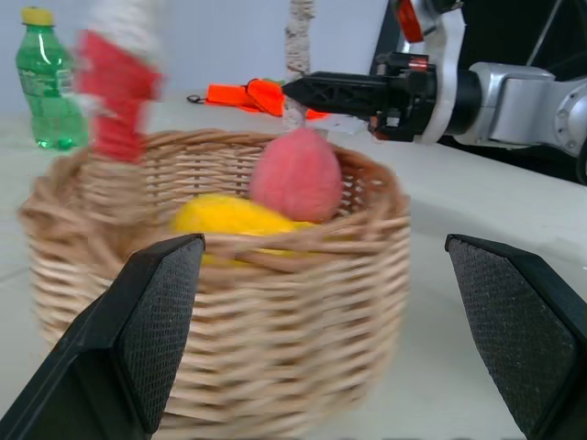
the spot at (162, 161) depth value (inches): 11
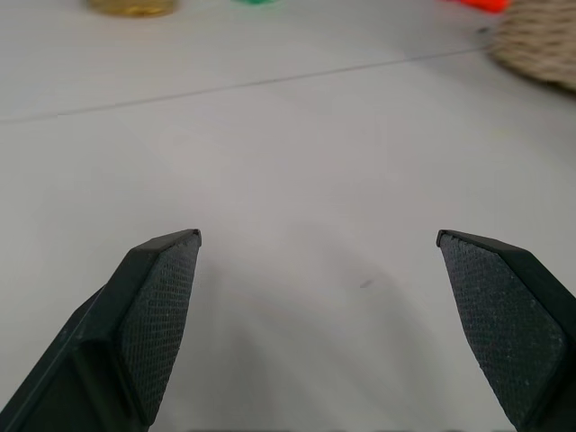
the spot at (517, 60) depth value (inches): 14
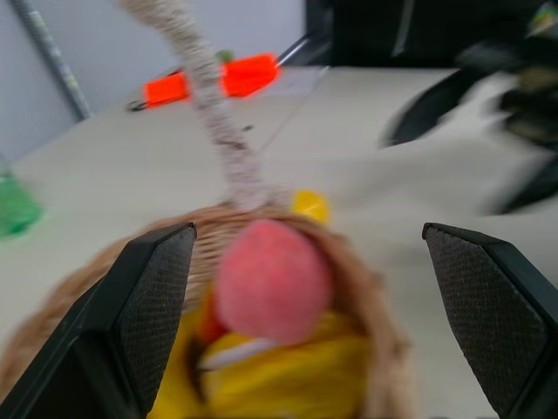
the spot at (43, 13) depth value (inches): 30
